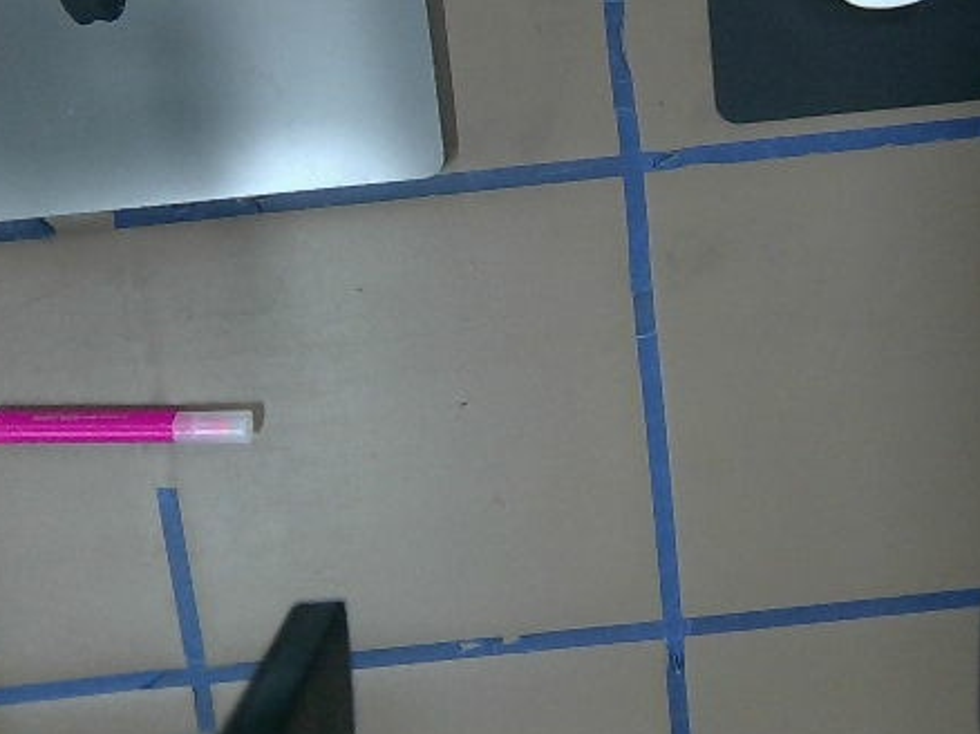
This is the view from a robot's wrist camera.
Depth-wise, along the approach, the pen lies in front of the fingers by 34 cm.
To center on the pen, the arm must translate left.
